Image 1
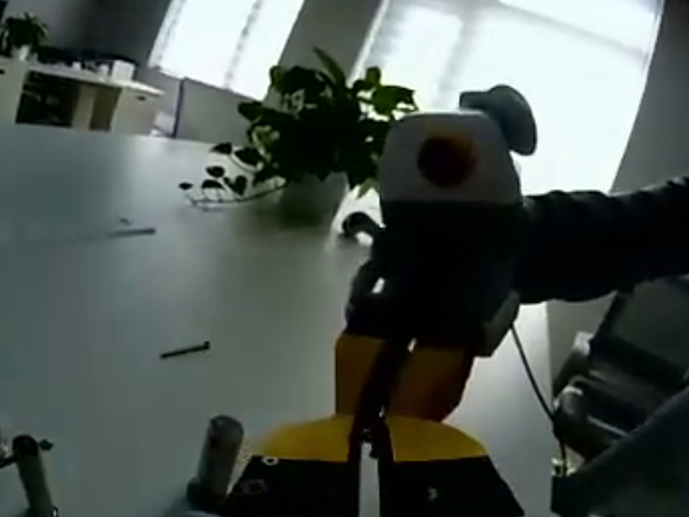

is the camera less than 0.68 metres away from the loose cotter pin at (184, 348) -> yes
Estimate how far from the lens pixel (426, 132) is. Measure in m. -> 0.196 metres
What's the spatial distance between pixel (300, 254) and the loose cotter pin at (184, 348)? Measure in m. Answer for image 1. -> 0.368 metres
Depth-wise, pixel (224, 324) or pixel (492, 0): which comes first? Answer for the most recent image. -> pixel (224, 324)
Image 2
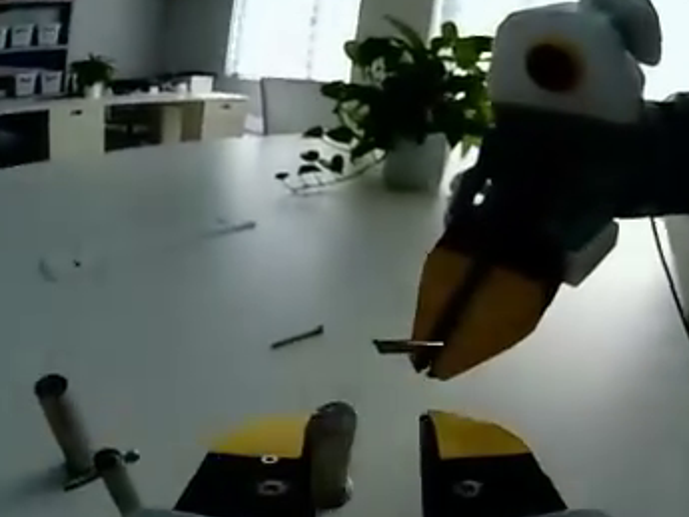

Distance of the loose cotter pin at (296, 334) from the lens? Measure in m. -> 0.356 metres
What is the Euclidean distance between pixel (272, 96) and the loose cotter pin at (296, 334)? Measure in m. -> 1.513 metres
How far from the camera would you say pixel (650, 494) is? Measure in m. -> 0.198 metres
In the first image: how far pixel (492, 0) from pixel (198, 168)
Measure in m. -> 2.415 metres
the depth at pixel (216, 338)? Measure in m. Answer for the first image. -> 0.390 metres
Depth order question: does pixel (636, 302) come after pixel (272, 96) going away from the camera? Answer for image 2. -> no
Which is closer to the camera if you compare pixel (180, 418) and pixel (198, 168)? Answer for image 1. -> pixel (180, 418)
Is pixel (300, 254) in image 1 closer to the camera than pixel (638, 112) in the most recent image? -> no
